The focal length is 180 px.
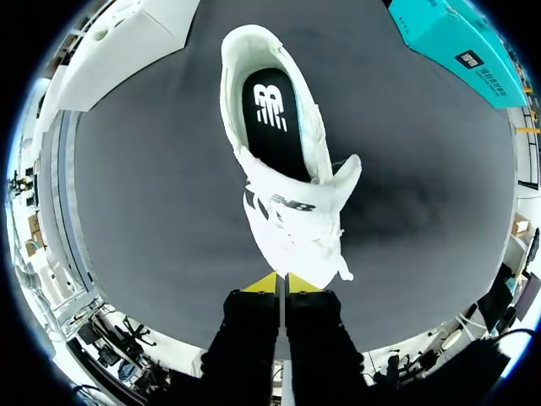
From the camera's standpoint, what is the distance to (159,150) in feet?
0.72

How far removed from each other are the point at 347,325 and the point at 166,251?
1.207 ft

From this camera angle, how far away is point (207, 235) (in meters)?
0.25

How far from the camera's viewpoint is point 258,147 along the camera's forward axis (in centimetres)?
18.3

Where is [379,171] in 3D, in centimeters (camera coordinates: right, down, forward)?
(13.1, -5.0, 21.4)

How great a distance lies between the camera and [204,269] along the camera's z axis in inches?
10.26

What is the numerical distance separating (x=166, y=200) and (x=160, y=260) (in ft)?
0.41

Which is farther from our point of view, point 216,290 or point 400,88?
point 216,290

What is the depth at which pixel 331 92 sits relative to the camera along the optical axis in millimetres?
193

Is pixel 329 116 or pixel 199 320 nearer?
pixel 329 116

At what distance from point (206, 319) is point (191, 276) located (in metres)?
0.12

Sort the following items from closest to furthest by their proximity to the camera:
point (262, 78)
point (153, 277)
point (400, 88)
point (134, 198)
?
1. point (262, 78)
2. point (400, 88)
3. point (134, 198)
4. point (153, 277)

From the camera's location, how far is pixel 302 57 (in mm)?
181

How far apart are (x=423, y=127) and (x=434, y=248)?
21.6 cm

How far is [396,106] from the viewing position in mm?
190

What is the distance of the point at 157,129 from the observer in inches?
8.28

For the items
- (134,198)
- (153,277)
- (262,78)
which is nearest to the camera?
(262,78)

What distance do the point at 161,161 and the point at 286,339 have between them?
1.310 ft

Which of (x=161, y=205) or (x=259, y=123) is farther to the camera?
(x=161, y=205)

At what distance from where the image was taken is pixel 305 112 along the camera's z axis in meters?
0.14

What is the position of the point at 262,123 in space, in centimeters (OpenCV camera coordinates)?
(-2.2, -9.0, 17.2)

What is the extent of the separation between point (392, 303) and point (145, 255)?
49.9 centimetres

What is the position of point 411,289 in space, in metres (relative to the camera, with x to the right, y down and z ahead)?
(0.255, 0.162, 0.259)
